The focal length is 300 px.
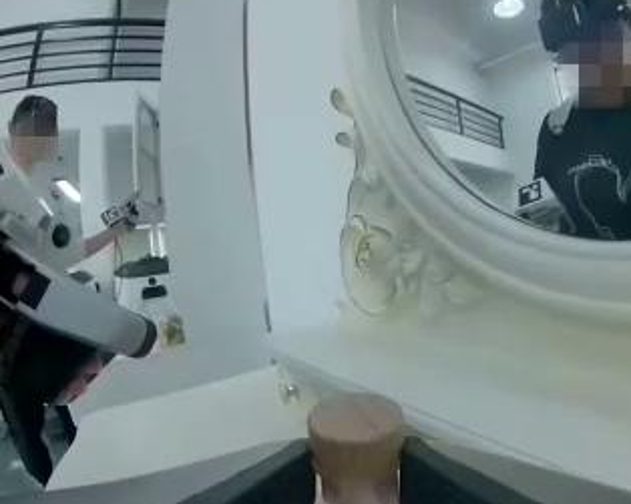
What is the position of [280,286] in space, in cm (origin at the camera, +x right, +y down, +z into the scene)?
(-9.1, 8.6, 77.1)

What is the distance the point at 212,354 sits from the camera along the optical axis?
2.698 feet

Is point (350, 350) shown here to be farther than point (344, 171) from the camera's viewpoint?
No

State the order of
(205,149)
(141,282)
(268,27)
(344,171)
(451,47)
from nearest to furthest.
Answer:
1. (451,47)
2. (344,171)
3. (268,27)
4. (205,149)
5. (141,282)

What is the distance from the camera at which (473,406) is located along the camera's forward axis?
0.162 meters

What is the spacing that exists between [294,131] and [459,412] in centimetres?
57.8

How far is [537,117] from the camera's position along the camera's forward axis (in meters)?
0.214

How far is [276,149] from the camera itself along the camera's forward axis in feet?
2.342

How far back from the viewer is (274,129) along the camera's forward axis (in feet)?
2.359

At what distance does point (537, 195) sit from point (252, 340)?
825 mm

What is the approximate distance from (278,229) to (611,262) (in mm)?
671

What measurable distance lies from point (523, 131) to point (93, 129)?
129.79 inches

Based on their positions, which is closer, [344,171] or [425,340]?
[425,340]

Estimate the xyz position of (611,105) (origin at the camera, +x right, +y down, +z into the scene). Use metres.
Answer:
(0.219, -0.122, 0.159)

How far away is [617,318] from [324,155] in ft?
1.461

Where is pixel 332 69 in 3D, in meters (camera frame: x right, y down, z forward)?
(0.021, -0.287, 0.446)

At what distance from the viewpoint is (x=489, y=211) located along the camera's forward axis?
234 millimetres

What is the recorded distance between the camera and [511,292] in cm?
20.5

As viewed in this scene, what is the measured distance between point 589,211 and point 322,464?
251mm

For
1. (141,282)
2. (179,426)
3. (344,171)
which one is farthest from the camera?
(141,282)

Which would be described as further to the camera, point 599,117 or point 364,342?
point 364,342

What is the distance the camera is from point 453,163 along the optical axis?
0.949 feet

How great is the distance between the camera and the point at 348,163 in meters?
0.429
